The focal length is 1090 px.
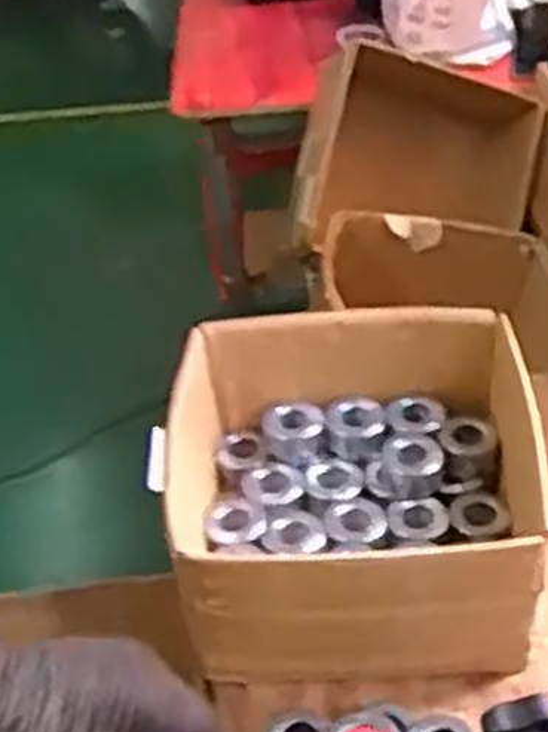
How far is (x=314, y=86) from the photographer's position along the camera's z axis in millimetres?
1770

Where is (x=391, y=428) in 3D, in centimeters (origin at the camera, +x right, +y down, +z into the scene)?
(12.2, 6.5, 112.9)

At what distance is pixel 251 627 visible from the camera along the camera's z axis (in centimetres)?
92.2

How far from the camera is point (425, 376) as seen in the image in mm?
1125

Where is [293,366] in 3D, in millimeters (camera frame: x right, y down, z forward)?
(21, 1, 1119)

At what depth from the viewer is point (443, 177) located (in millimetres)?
1853

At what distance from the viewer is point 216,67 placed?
2.072 metres

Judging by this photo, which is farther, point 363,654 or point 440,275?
point 440,275

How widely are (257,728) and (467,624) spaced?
216 mm

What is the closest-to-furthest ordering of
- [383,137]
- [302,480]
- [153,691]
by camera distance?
[153,691]
[302,480]
[383,137]

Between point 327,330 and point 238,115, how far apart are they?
808mm

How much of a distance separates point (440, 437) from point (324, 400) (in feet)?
0.419

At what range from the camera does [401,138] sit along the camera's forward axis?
1818 millimetres

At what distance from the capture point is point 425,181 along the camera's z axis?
1.862 meters

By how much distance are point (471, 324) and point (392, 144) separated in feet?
2.665

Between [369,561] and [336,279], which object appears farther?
[336,279]

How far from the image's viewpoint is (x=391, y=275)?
1.550 metres

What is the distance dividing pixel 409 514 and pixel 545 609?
0.164 metres

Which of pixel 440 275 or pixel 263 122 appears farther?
pixel 263 122

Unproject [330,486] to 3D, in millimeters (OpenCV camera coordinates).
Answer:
(58, 124, 1116)

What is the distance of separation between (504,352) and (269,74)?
3.704ft

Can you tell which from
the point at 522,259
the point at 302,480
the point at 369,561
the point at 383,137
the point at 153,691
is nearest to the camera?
the point at 153,691

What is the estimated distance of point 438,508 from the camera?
42.26 inches
